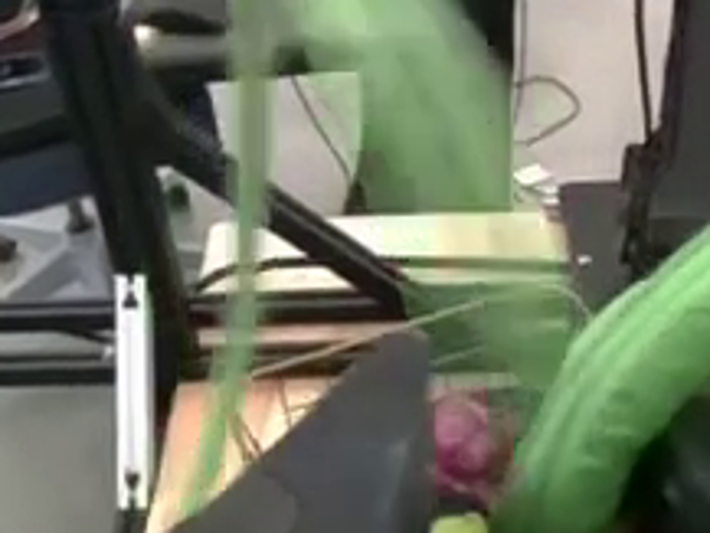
Comparing the surface at (x=1, y=439) with the surface at (x=175, y=34), the object at greater depth is the surface at (x=1, y=439).
The surface at (x=4, y=76) sits deeper in the scene than the surface at (x=371, y=475), by 153.9 centimeters.
A string stretched from the surface at (x=371, y=475) to the surface at (x=1, y=439) would measure 192.5 centimeters.
Of the surface at (x=319, y=276) and the surface at (x=184, y=60), the one farther from the camera is the surface at (x=184, y=60).
The real-world distance between the surface at (x=4, y=76) and the surface at (x=319, y=276) is approximately 97.9 centimeters.
